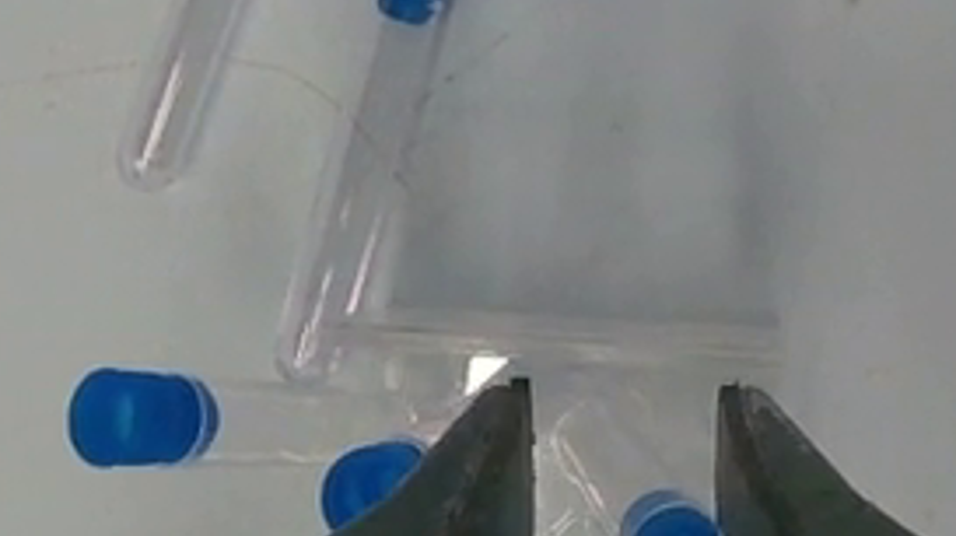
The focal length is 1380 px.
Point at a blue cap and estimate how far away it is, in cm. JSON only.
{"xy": [131, 422], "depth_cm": 17.2}
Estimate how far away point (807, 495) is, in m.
0.11
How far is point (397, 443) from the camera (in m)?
0.24
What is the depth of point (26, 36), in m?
0.26
